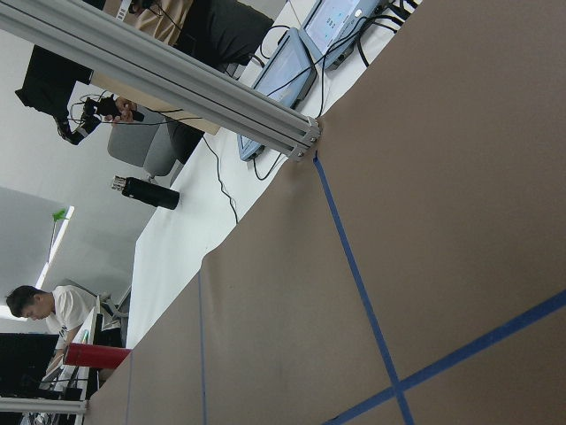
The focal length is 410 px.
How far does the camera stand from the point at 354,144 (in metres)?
0.558

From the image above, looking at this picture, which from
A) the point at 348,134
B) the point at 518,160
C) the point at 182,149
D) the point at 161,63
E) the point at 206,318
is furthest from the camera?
the point at 182,149

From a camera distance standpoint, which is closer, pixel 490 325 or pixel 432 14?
pixel 490 325

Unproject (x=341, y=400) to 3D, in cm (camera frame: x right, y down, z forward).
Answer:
(6.4, 20.9, 45.0)

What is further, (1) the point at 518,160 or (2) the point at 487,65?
(2) the point at 487,65

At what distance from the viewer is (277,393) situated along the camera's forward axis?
54.5 cm

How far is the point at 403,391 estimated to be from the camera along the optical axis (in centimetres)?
39.1

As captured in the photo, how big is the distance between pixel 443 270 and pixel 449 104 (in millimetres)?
181

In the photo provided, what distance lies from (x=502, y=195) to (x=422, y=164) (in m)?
0.104

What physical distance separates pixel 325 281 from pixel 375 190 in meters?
0.133

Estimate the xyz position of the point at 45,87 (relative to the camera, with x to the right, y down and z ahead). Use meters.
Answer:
(-0.668, -0.347, 1.143)

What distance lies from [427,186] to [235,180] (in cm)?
73.8

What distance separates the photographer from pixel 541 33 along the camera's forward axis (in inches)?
14.86

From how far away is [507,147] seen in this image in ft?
1.227

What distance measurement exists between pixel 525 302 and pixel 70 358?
1.244 m

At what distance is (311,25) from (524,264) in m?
0.774

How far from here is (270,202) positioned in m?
0.705

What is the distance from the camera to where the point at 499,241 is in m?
0.356

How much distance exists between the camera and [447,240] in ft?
1.307

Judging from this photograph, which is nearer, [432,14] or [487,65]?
[487,65]

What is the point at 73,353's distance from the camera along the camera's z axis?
47.07 inches

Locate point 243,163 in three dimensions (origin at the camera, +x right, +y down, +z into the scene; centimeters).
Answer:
(-10.9, -12.9, 110.1)

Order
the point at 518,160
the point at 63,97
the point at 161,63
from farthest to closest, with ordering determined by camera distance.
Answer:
the point at 63,97 → the point at 161,63 → the point at 518,160
